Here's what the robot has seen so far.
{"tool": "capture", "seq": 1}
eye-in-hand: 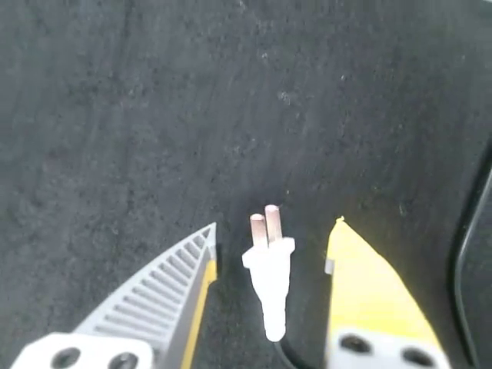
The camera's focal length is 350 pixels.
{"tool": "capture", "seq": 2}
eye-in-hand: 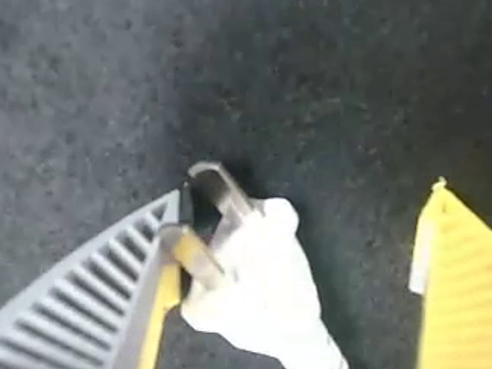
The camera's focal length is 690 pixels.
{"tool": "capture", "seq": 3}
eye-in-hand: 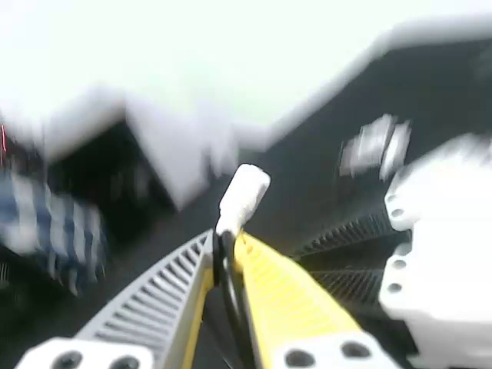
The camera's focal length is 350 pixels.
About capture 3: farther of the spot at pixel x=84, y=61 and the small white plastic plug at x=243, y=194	spot at pixel x=84, y=61
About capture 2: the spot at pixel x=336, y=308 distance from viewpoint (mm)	136
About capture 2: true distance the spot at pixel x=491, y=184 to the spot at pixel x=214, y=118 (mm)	50
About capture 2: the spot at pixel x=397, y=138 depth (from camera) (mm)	119
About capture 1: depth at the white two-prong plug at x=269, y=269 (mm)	142
